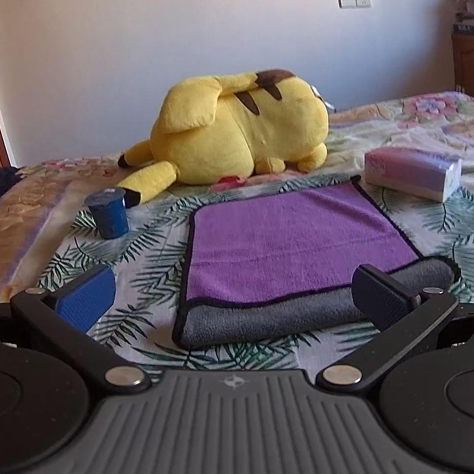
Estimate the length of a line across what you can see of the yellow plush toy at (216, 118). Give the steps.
True size ≈ 21.5 cm
Edge pixels: (208, 76), (228, 176)
Apparent size = sqrt((228 - 208)^2 + (176 - 76)^2) = 102 px
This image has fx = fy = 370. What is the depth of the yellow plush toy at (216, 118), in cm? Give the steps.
Distance = focal length * true size / apparent size = 370 * 21.5 / 102 = 78.0 cm
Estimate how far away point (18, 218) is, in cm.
64.9
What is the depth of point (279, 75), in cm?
77.6
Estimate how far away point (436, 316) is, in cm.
7.7
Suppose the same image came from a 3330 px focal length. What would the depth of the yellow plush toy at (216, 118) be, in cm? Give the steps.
Distance = focal length * true size / apparent size = 3330 * 21.5 / 102 = 701.9 cm
